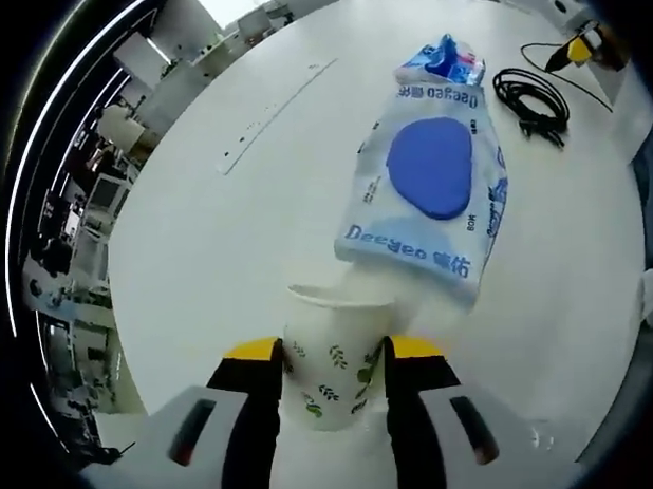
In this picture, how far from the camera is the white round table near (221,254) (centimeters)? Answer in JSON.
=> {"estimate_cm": 23}
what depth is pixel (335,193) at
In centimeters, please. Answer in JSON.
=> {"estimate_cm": 20}
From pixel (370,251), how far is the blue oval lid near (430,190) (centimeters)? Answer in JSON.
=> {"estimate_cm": 7}
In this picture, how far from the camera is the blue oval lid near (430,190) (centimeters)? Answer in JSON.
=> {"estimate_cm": 15}
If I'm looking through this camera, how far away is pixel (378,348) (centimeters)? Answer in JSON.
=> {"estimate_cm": 10}
